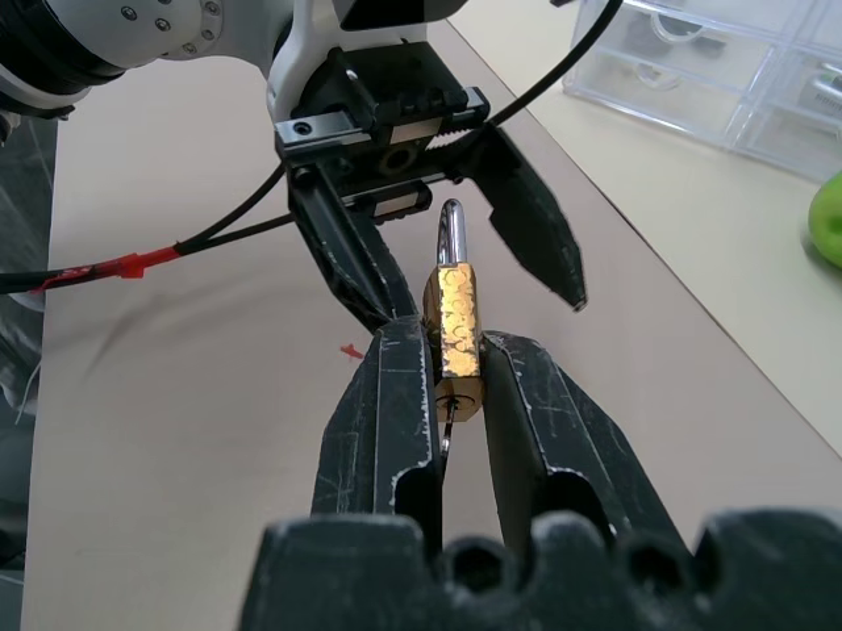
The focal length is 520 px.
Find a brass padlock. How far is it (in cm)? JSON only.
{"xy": [454, 329], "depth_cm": 9.6}
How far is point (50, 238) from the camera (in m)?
0.329
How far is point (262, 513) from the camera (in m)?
0.223
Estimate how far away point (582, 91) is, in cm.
44.5
